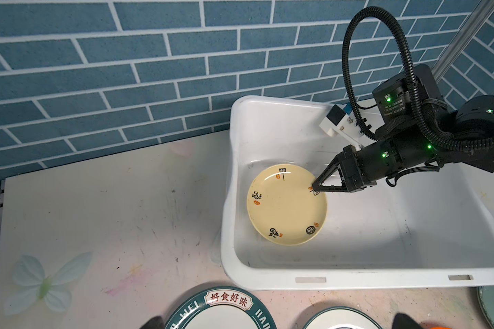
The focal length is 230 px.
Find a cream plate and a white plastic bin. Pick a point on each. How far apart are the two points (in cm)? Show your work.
Cream plate: pixel (287, 209), depth ≈ 45.5 cm
White plastic bin: pixel (417, 233), depth ≈ 49.1 cm
Offset in the image plane ≈ 28.5 cm
Depth offset = 49.1 - 45.5 = 3.6 cm
Total distance = sqrt(offset in the image plane^2 + depth offset^2) = sqrt(28.5^2 + 3.6^2) = 28.7 cm
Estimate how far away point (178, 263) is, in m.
0.400
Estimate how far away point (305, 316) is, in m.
0.389
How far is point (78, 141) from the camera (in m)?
0.449
